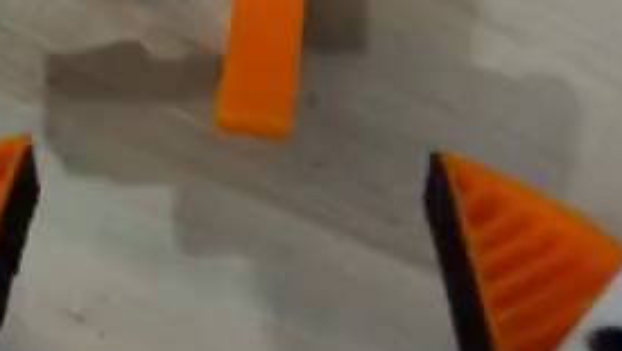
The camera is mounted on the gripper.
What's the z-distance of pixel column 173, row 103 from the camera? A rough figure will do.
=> around 30 centimeters
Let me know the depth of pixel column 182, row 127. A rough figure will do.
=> around 30 centimeters
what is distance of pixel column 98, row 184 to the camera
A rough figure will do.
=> around 30 centimeters
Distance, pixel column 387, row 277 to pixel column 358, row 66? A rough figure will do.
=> around 8 centimeters
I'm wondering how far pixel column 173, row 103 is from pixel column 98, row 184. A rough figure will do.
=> around 4 centimeters
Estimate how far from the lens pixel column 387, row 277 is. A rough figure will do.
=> around 32 centimeters
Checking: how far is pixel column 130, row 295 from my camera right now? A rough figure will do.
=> around 32 centimeters
